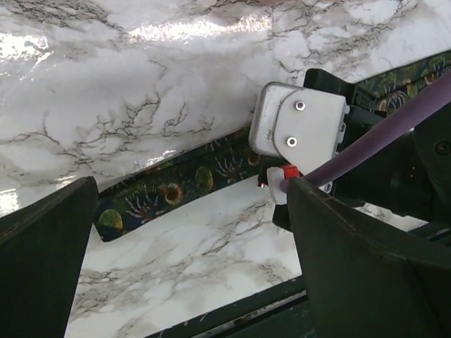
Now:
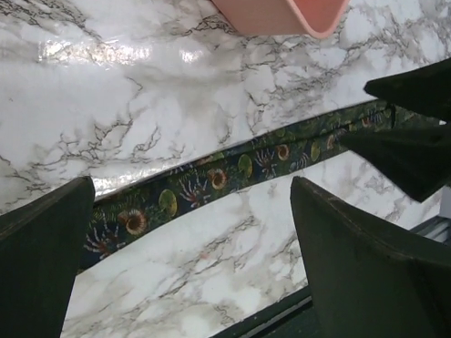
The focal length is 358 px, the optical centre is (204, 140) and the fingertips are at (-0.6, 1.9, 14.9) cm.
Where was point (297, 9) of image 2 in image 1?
out of view
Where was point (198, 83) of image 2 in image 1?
[222, 57]
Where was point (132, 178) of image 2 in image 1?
[167, 151]
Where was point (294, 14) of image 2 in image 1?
out of view
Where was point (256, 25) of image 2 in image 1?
out of view
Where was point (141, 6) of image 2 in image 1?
out of view
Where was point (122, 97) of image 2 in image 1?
[148, 78]
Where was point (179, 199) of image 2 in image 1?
[215, 175]
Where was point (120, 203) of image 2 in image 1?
[160, 177]
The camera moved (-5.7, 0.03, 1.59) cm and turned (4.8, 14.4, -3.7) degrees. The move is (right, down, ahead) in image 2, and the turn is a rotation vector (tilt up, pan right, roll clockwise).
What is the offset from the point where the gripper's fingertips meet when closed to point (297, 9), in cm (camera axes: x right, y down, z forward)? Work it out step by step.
Same point in image 1: out of view, so can't triangulate
Depth: about 25.4 cm
Right of the camera = (x - centre x) * depth / focal length = (297 - 204) * 25.4 / 358 = 6.6 cm
Down from the camera = (y - centre y) * depth / focal length = (9 - 140) * 25.4 / 358 = -9.3 cm
Offset = (right, down, depth) - fingertips = (6.6, -9.3, 25.4) - (-0.6, 1.9, 14.9) = (7.2, -11.2, 10.5) cm
Between the fingers? no
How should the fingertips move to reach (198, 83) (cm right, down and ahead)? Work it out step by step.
Same point in image 1: (222, 57)
Lens distortion: small
Corrected for the turn = (222, 57) rotated by (-4.8, -14.4, 3.7) degrees = (136, 85)
Disparity in x = 136 - 198 = -62 px
Pixels from centre = 136 - 204 = -68 px
Depth = (focal length * move right - pixels from centre * move ahead) / disparity = (358 * (-5.7) - (-68) * 1.59) / (-62) = (-2040.6 - (-108.12)) / (-62) = -1932.48 / (-62) = 31.2 cm
Right of the camera = (x - centre x) * depth / focal length = (198 - 204) * 31.2 / 358 = -0.5 cm
Down from the camera = (y - centre y) * depth / focal length = (83 - 140) * 31.2 / 358 = -5.0 cm
Offset = (right, down, depth) - fingertips = (-0.5, -5.0, 31.2) - (-0.6, 1.9, 14.9) = (0.1, -6.9, 16.3) cm
Between the fingers? no
